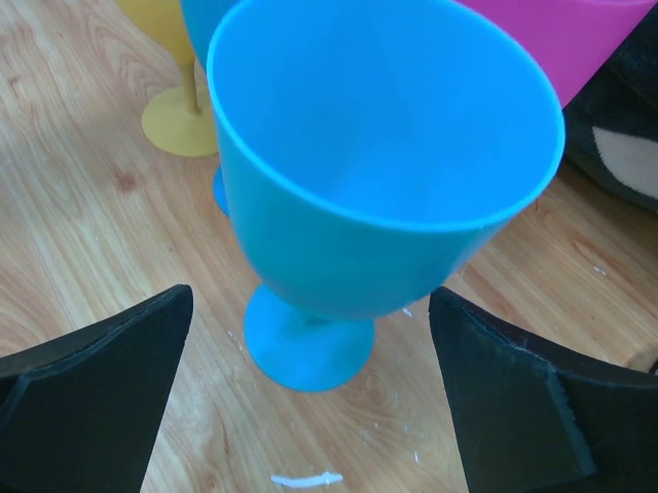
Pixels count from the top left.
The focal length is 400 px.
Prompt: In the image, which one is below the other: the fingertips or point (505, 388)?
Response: In the image, point (505, 388) is below the fingertips.

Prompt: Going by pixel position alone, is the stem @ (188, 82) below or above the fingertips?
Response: The stem @ (188, 82) appears above the fingertips in the image.

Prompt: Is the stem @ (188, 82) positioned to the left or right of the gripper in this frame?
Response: Confirmed: left.

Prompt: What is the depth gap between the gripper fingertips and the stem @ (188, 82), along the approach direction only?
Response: 0.169 m forward.

